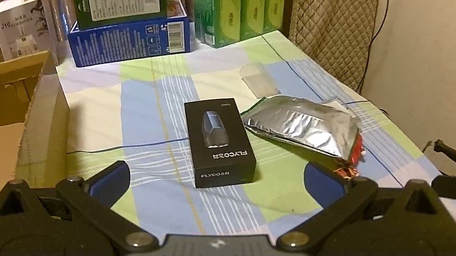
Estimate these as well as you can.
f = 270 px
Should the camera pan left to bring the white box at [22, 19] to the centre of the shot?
yes
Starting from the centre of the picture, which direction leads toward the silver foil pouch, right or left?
right
